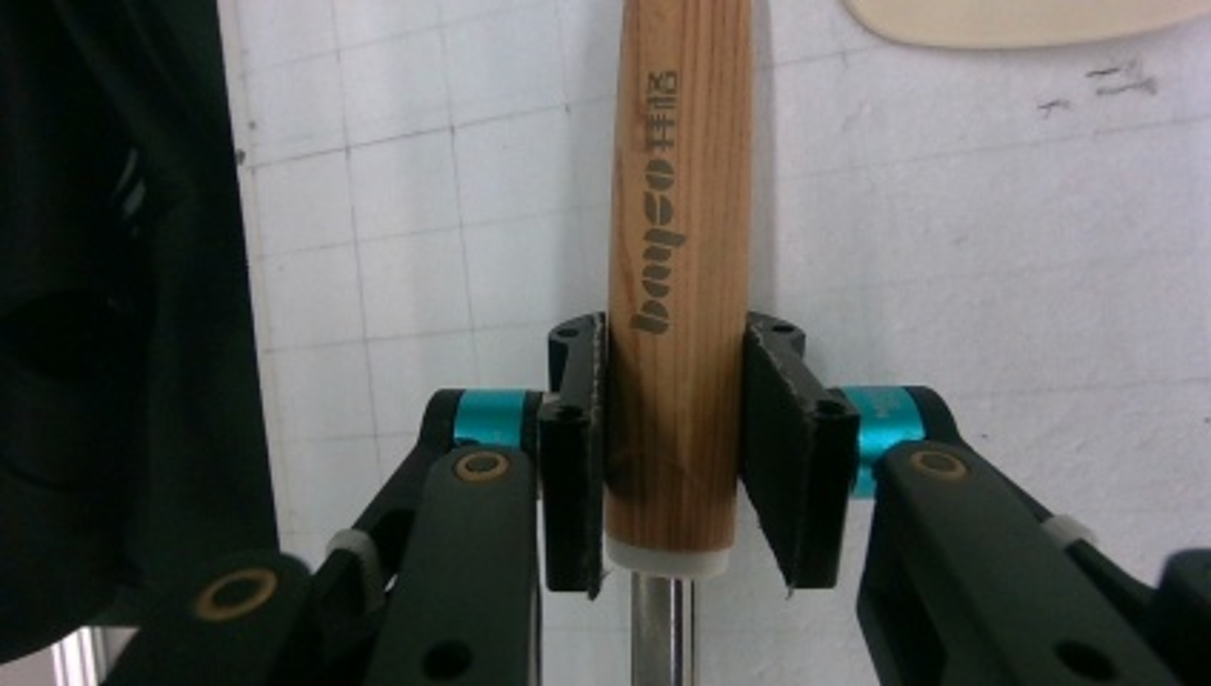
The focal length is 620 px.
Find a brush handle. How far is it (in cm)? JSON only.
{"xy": [684, 135], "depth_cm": 8.3}
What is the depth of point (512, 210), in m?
0.12
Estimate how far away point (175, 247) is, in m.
0.27
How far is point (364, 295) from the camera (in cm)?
12.7
